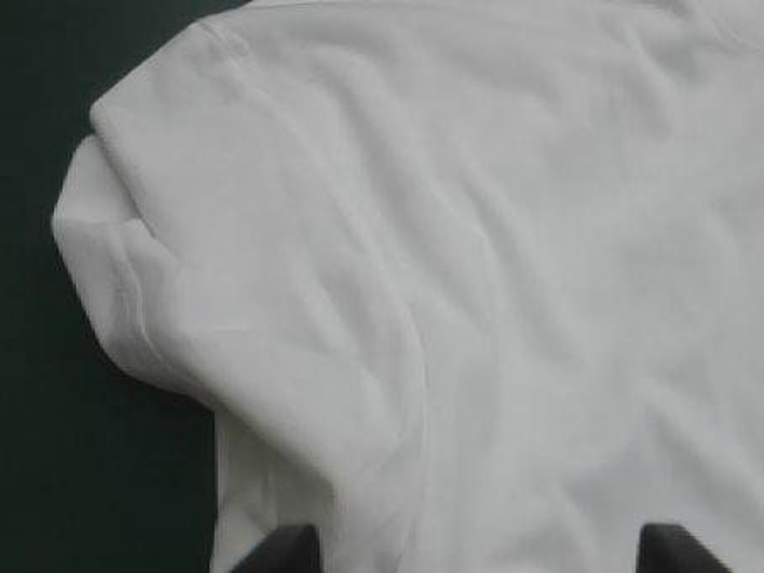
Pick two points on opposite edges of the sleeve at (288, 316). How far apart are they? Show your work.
Physical size ≈ 7.5 cm
Edge pixels: (189, 395), (376, 246)
Size in pixels = sqrt((376 - 189)^2 + (395 - 246)^2) = 239 px
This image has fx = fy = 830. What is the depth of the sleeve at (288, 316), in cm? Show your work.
Distance = focal length * physical size / size in pixels = 830 * 7.5 / 239 = 26.0 cm
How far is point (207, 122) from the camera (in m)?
0.282
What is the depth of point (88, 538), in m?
0.255
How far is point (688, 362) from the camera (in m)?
0.289
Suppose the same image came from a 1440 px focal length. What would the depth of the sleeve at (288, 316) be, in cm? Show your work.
Distance = focal length * physical size / size in pixels = 1440 * 7.5 / 239 = 45.2 cm
